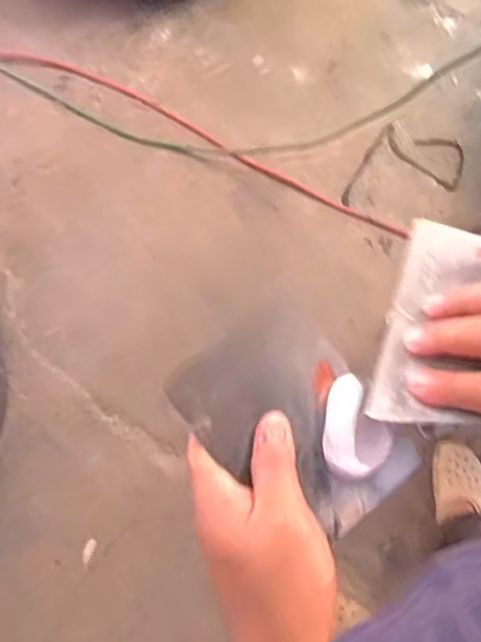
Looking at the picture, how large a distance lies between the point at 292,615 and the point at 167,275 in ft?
4.630

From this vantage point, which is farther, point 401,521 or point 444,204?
point 444,204

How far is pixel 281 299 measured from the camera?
5.371 feet

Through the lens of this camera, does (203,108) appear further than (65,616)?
Yes

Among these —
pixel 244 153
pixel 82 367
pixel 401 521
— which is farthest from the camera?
pixel 244 153

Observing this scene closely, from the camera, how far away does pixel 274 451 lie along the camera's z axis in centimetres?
34.8

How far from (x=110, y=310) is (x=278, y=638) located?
1.396 m

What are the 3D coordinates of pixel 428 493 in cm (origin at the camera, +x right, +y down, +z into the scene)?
(44.2, 39.5, 143.1)

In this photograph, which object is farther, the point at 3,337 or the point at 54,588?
the point at 3,337

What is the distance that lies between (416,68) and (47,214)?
3.910 ft

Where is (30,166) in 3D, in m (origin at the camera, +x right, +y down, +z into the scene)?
(-0.571, -0.440, 1.796)

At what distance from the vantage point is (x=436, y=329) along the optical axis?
13.35 inches

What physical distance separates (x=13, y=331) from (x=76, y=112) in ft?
2.195

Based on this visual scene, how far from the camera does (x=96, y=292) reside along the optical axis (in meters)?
1.668

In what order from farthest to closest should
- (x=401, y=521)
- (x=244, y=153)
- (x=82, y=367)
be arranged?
1. (x=244, y=153)
2. (x=82, y=367)
3. (x=401, y=521)

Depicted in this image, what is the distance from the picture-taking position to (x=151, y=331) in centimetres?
162.9

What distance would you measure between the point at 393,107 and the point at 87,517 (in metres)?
1.377

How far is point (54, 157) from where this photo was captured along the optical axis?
1.805 m

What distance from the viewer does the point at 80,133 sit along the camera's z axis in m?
1.826

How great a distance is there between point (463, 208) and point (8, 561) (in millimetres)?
1410

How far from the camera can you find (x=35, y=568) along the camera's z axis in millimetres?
1479

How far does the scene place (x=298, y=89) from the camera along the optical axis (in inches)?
72.28

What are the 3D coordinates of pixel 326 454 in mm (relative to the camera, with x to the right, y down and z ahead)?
(51, 76, 362)
